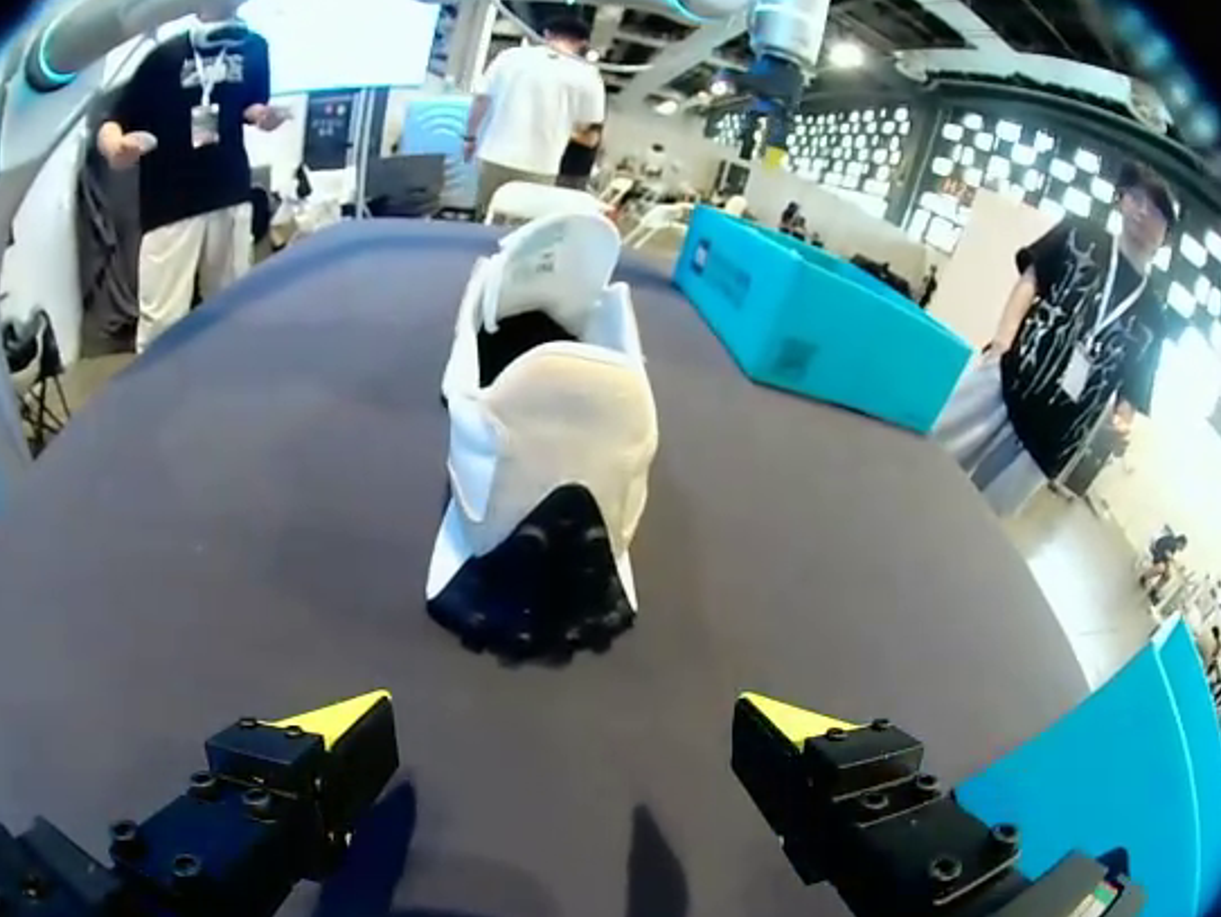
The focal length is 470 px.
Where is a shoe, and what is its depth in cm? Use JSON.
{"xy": [544, 381], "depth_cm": 13.3}
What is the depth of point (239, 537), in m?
0.202
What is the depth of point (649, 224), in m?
2.162
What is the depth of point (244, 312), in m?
0.384
